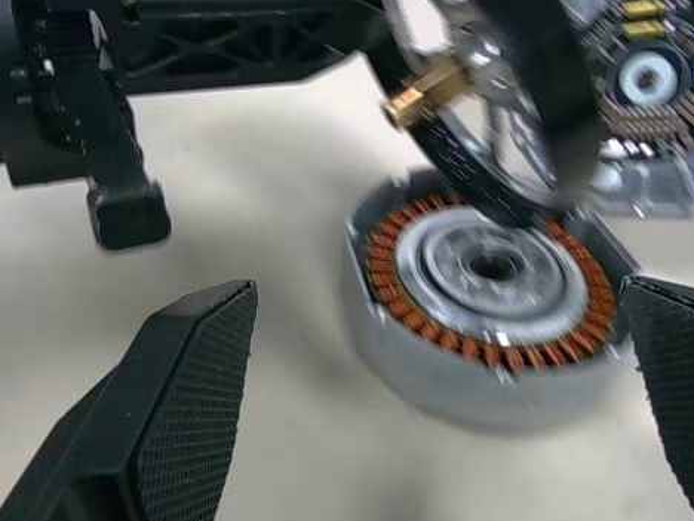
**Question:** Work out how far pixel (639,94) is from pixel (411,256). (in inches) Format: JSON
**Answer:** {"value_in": 3.6}

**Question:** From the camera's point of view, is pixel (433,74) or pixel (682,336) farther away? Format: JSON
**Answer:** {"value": "pixel (433,74)"}

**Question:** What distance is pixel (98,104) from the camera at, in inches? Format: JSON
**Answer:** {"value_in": 4.1}

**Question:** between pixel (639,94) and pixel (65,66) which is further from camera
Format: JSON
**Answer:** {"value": "pixel (639,94)"}

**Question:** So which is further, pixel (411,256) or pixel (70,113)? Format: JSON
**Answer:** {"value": "pixel (411,256)"}

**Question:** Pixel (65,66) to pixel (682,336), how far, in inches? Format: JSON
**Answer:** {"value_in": 4.4}

